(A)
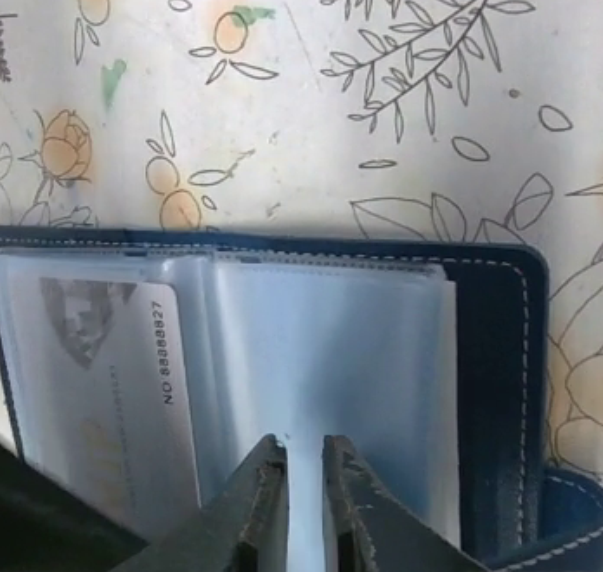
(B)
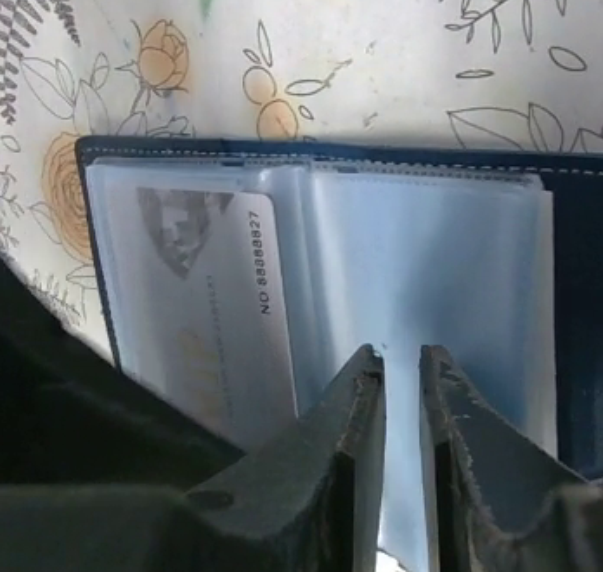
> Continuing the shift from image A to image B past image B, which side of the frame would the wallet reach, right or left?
right
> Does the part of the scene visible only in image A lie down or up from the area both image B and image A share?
up
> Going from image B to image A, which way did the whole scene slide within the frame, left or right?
left
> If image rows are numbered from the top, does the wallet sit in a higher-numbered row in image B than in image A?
no
